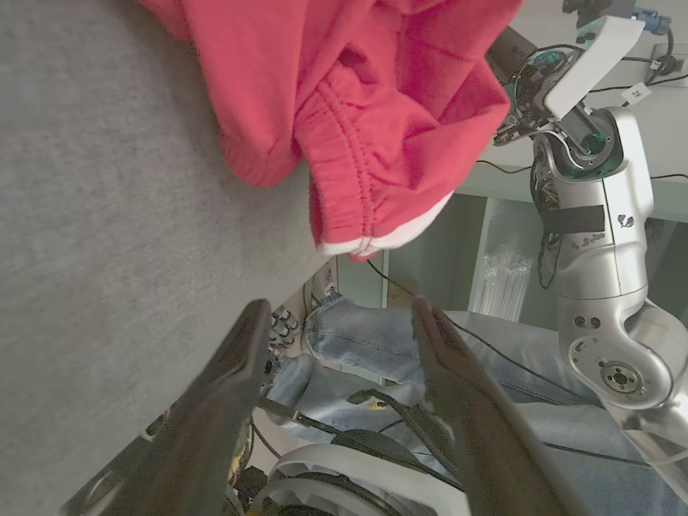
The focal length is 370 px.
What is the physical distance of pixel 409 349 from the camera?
0.783 metres

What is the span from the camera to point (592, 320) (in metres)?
0.300

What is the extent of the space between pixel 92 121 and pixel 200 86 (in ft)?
0.139

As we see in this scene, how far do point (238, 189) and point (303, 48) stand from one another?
75 mm

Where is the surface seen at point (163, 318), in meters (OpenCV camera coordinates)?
(-0.073, 0.025, 0.145)

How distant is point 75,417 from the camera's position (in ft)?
0.395

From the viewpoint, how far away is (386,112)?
0.119 m

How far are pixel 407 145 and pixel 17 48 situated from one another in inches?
4.15

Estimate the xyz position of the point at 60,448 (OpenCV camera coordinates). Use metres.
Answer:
(-0.099, 0.066, 0.119)

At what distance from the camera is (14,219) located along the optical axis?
0.086 metres

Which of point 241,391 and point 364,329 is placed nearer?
point 241,391

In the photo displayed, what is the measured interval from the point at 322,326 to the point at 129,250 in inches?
28.95

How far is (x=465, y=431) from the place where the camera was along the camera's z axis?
0.067m

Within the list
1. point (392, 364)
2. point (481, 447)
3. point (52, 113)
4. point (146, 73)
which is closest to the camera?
point (481, 447)

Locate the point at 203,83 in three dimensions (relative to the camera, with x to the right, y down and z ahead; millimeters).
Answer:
(-49, -61, 128)

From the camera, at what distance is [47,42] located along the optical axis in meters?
0.083

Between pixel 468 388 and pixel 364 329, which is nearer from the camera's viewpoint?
pixel 468 388

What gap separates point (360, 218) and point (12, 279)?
9.6 cm

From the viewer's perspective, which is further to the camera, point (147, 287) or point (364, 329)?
point (364, 329)

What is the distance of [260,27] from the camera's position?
3.64 inches

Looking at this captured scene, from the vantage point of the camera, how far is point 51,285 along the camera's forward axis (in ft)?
0.324

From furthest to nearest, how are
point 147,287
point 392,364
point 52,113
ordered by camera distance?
point 392,364, point 147,287, point 52,113

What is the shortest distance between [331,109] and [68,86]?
0.224 feet
